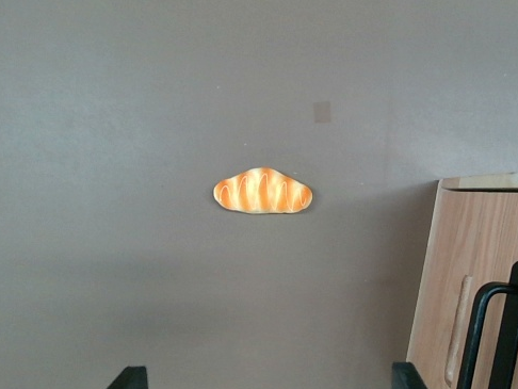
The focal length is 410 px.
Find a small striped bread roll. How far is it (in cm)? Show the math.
Location: (258, 191)
Edges: (214, 190), (310, 190)
Span in pixels = 310 - 214 = 96 px
Physical span ~ 13.2 cm
Depth = focal length * physical span / span in pixels = 410 * 13.2 / 96 = 56.4 cm
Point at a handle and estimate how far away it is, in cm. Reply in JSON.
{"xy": [516, 290], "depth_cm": 33.3}
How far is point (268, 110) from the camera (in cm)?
58.9
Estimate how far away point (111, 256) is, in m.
0.608
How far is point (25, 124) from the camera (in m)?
0.596
